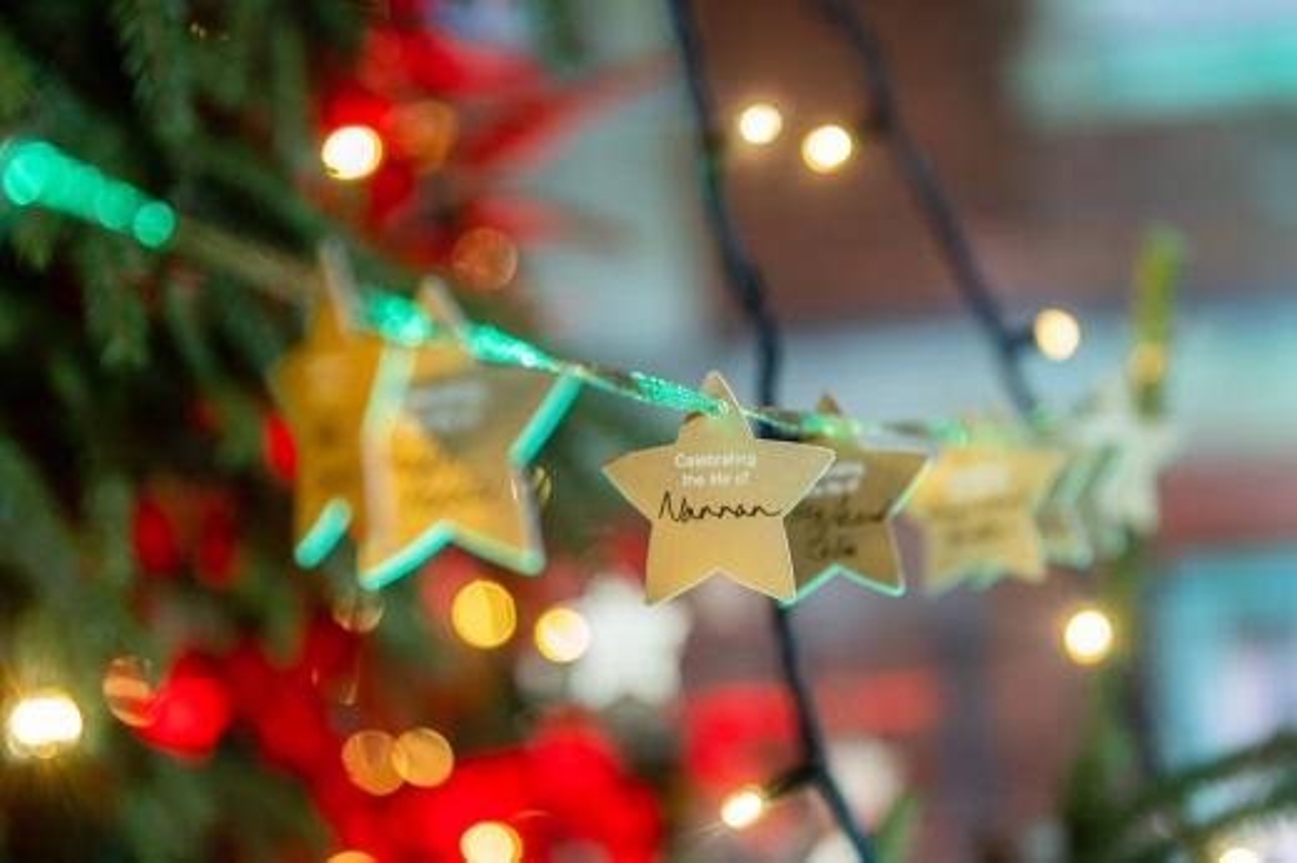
Measured end to end, the hanging decoration at (327, 417) is approximately 3.6 inches.
